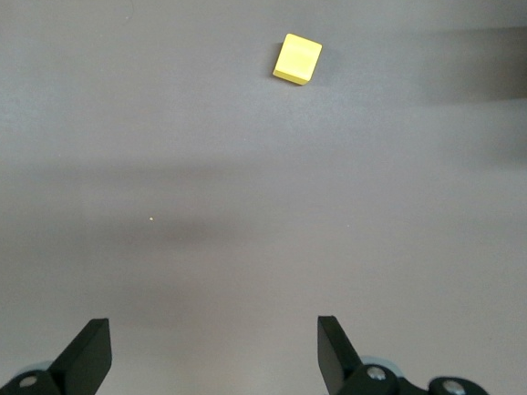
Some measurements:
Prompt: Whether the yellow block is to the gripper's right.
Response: yes

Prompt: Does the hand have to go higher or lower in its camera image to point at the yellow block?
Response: up

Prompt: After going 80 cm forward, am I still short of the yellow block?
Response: no

